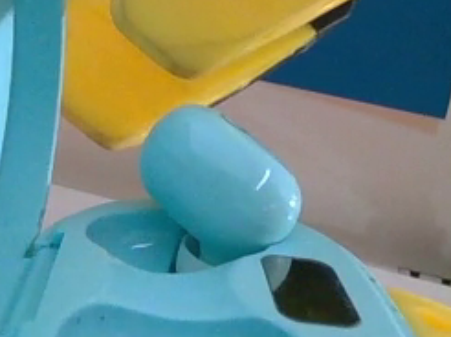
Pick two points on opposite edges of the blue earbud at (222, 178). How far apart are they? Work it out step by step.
Physical span: about 1.6 cm
Edges: (178, 224), (258, 143)
Apparent span = sqrt((258 - 178)^2 + (224 - 143)^2) = 114 px
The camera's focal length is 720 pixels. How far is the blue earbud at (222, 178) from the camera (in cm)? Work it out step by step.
Depth = focal length * physical span / apparent span = 720 * 1.6 / 114 = 10.1 cm
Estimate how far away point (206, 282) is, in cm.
8.5
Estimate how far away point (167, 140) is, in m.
0.099
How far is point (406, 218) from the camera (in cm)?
71.5
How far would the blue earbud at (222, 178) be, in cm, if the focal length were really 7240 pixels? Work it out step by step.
Depth = focal length * physical span / apparent span = 7240 * 1.6 / 114 = 101.6 cm
